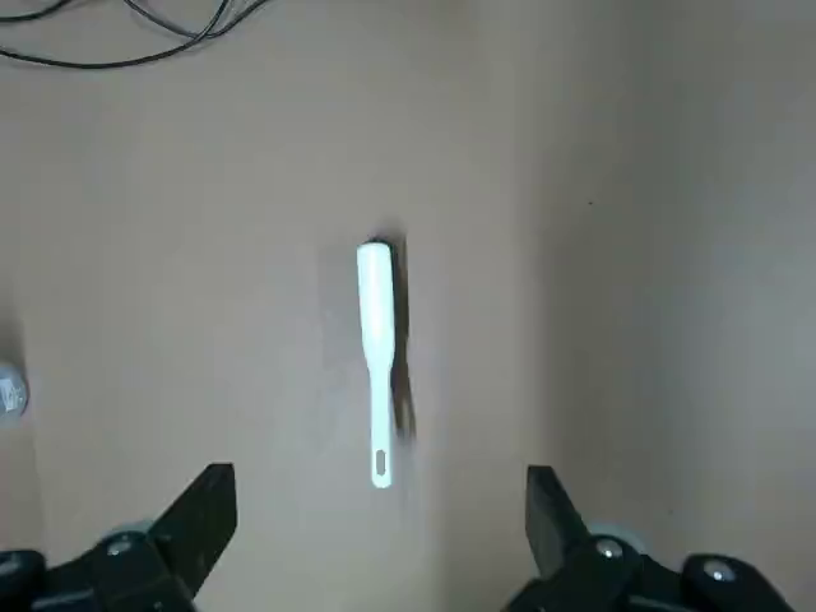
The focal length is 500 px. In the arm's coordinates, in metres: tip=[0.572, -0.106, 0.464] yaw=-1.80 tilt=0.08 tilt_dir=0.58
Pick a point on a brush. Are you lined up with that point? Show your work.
Brush: pixel (376, 358)
Spot straight below the gripper: (432, 327)
Error right in the image ~ -0.062 m
Error up in the image ~ -0.030 m
Image right, in the arm's axes = (cos(yaw), sin(yaw)) = (cos(-1.80), sin(-1.80)) = (-0.227, -0.974)
Image up, in the arm's axes = (-sin(yaw), cos(yaw)) = (0.974, -0.227)
Move = error right * image right + error up * image up = -0.062 * (-0.227, -0.974) + (-0.030) * (0.974, -0.227) = (-0.015, 0.067) m
Goal = tip + move = (0.572, -0.106) + (-0.015, 0.067) = (0.557, -0.039) m
Length of the move = sqrt((-0.015)**2 + 0.067**2) = 0.069 m
Lined up (within 0.02 m)? 0.069 >= 0.02, so no
